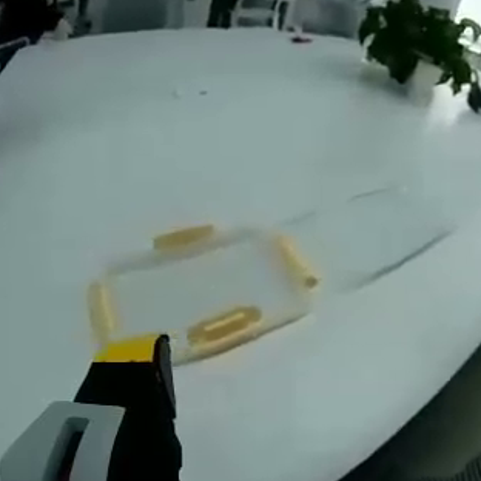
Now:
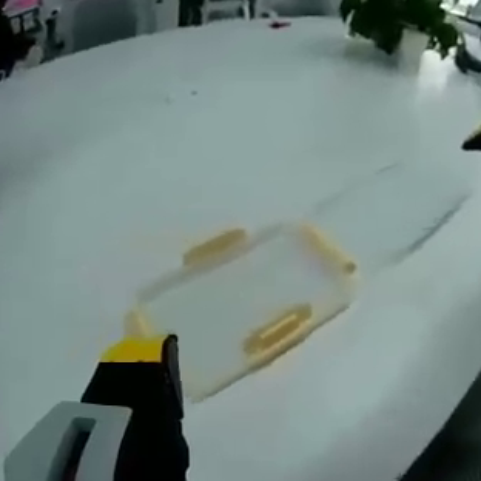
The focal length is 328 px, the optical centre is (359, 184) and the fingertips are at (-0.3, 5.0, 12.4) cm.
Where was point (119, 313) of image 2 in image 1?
[85, 281]
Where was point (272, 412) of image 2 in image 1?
[206, 402]
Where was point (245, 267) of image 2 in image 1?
[211, 263]
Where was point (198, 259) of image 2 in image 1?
[166, 246]
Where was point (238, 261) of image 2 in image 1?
[205, 256]
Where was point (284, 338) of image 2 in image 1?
[230, 334]
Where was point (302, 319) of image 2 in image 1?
[251, 321]
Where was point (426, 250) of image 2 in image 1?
[393, 277]
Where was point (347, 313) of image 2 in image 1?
[299, 324]
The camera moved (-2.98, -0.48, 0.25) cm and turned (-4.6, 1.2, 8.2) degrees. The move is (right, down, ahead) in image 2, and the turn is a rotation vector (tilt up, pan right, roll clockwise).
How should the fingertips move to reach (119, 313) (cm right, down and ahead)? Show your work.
In image 1: (85, 281)
Lens distortion: too large to triangulate
Estimated depth ≈ 20.4 cm
Right of the camera ≈ -20.1 cm
Down from the camera ≈ 10.8 cm
From the fingertips = (right, down, depth) - fingertips = (-20.1, 10.8, 20.4) - (-0.3, 5.0, 12.4) = (-19.8, 5.8, 8.0) cm
Between the fingers? no
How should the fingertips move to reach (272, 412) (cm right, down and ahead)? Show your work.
In image 1: (206, 402)
Lens distortion: too large to triangulate
Estimated depth ≈ 18.3 cm
Right of the camera ≈ -6.1 cm
Down from the camera ≈ 15.9 cm
From the fingertips = (right, down, depth) - fingertips = (-6.1, 15.9, 18.3) - (-0.3, 5.0, 12.4) = (-5.8, 10.9, 5.9) cm
Between the fingers? no
